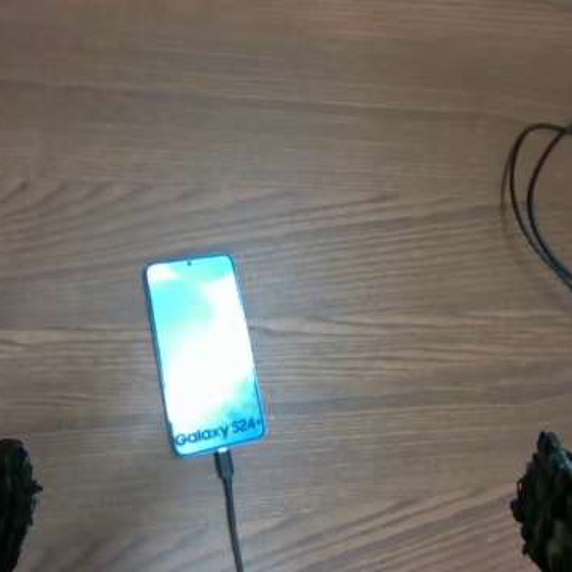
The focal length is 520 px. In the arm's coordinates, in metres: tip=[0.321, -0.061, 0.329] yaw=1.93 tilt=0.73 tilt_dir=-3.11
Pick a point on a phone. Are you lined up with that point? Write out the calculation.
Phone: at (194, 293)
Where the gripper would land if lowered vertically: (164, 421)
Error right in the image ≈ 0.018 m
Error up in the image ≈ 0.104 m
Image right, in the arm's axes = (cos(yaw), sin(yaw)) = (cos(1.93), sin(1.93)) = (-0.352, 0.936)
Image up, in the arm's axes = (-sin(yaw), cos(yaw)) = (-0.936, -0.352)
Move = error right × image right + error up × image up = 0.018 × (-0.352, 0.936) + 0.104 × (-0.936, -0.352) = (-0.104, -0.020) m
Target = tip + move = (0.321, -0.061) + (-0.104, -0.020) = (0.217, -0.081) m
Length of the move = √((-0.104)² + (-0.020)²) = 0.106 m
Lined up (within 0.02 m)? 0.106 ≥ 0.02, so no
